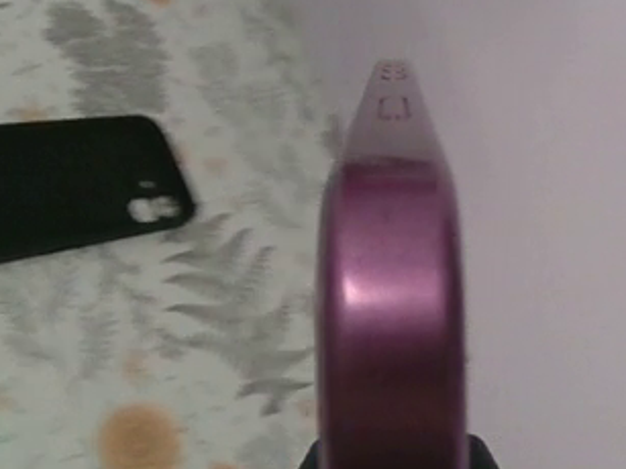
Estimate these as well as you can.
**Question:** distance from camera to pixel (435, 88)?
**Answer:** 641mm

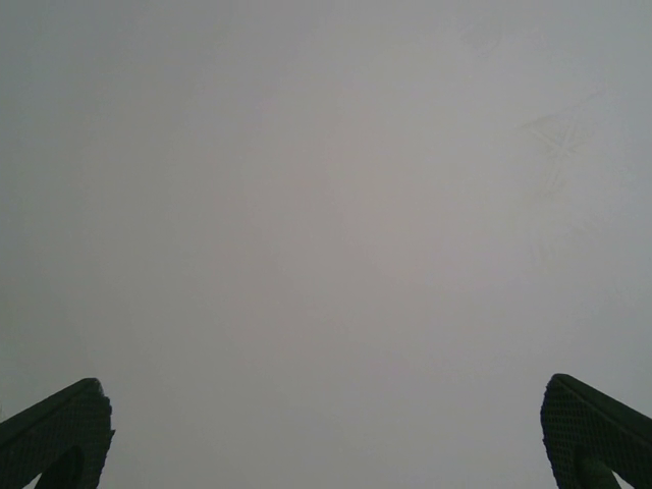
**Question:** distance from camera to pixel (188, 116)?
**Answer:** 493mm

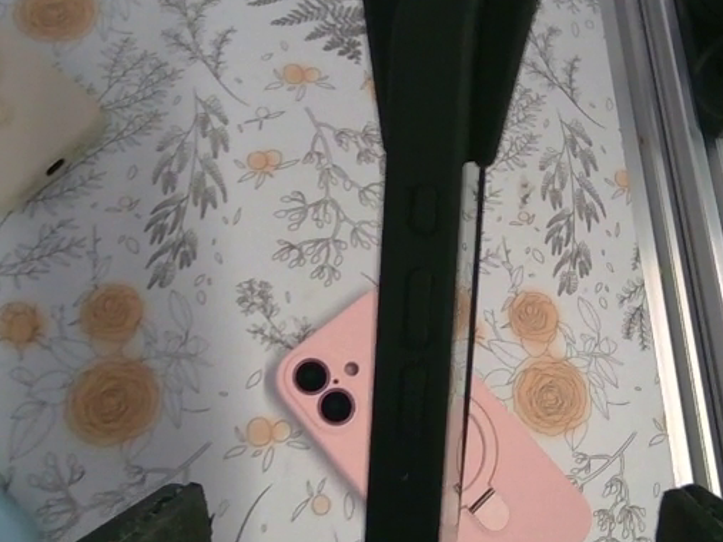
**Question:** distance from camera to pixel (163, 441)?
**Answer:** 278mm

